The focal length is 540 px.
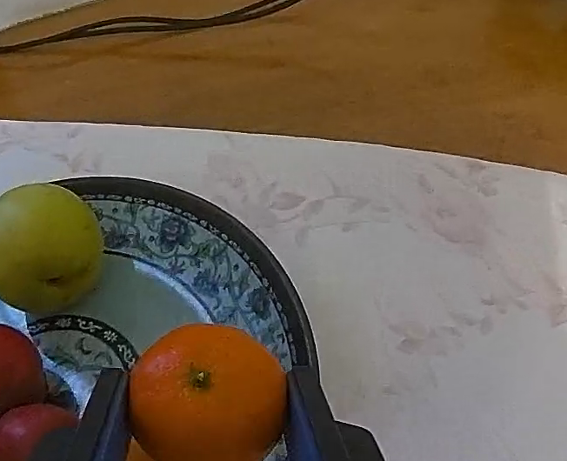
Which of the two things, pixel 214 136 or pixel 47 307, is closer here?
pixel 47 307

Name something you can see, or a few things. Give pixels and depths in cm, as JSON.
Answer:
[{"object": "cloth", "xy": [558, 314], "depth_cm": 17.8}]

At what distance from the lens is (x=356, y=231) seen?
0.680 ft

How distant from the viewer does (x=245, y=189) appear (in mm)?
226

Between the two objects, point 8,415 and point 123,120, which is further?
point 123,120

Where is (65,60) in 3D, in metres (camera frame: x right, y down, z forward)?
(-0.142, -0.115, 0.324)

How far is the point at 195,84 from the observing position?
29.1 cm

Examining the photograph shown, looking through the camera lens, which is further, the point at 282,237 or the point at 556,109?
the point at 556,109

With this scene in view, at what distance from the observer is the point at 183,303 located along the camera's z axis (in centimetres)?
18.1

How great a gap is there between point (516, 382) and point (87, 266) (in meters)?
0.15

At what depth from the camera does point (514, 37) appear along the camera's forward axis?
1.021 feet

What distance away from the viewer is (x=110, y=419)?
0.319 ft

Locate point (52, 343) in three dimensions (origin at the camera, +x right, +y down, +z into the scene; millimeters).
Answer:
(-81, 40, 174)

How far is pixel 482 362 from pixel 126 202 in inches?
5.63

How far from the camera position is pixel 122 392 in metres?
0.11

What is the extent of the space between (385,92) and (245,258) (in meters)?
0.14

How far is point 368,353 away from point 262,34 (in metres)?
0.22

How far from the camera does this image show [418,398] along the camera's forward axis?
0.533 feet
